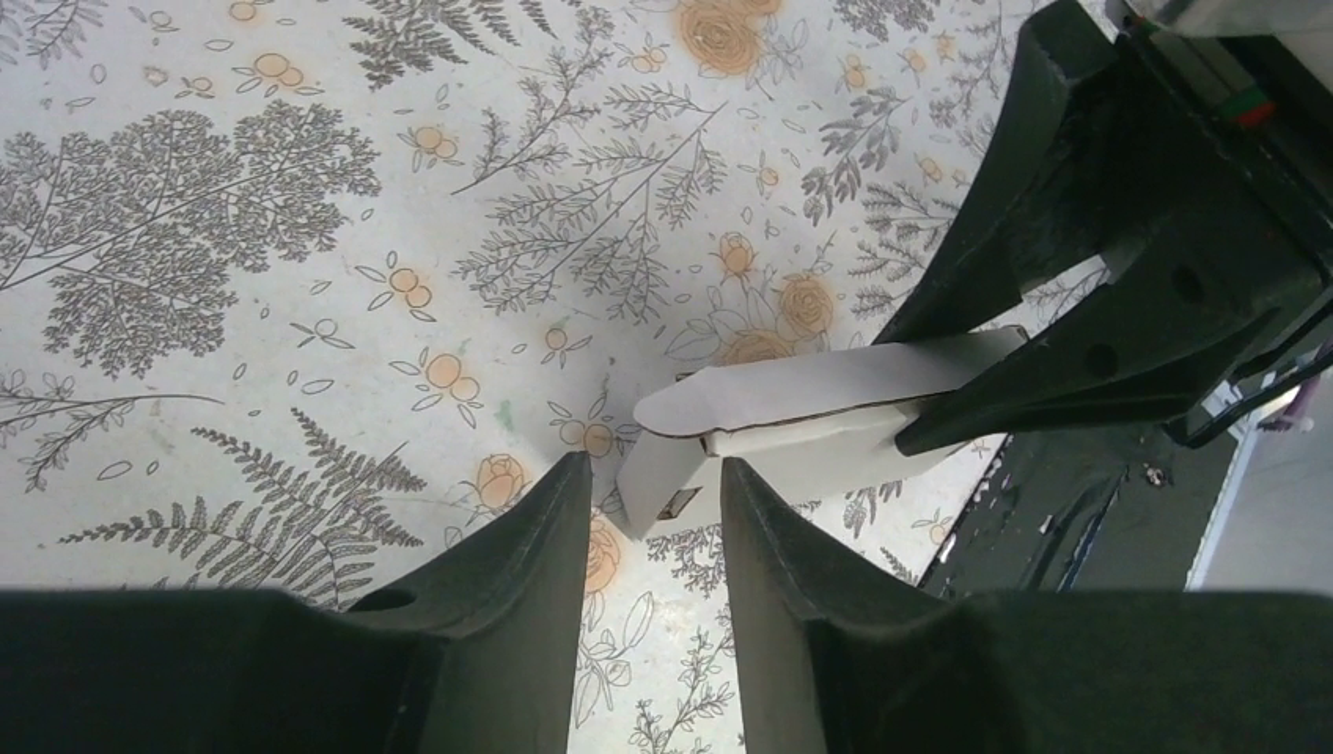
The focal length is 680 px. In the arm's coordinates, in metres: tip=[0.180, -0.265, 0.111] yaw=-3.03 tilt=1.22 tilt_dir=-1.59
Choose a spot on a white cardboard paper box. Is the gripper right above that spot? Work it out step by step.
White cardboard paper box: pixel (802, 415)
Where the gripper would land: (566, 523)
Offset right in the image: about 0.048 m
Offset up in the image: about 0.022 m
Image right, in the arm's axes = (cos(yaw), sin(yaw)) = (cos(-3.03), sin(-3.03)) = (-0.994, -0.111)
Image up, in the arm's axes = (-sin(yaw), cos(yaw)) = (0.111, -0.994)
Move = offset right * image right + offset up * image up = 0.048 * (-0.994, -0.111) + 0.022 * (0.111, -0.994) = (-0.045, -0.027) m
Target = tip + move = (0.180, -0.265) + (-0.045, -0.027) = (0.135, -0.292) m
Distance to move = sqrt((-0.045)^2 + (-0.027)^2) = 0.052 m
Lined up (within 0.02 m)? 0.052 >= 0.02, so no
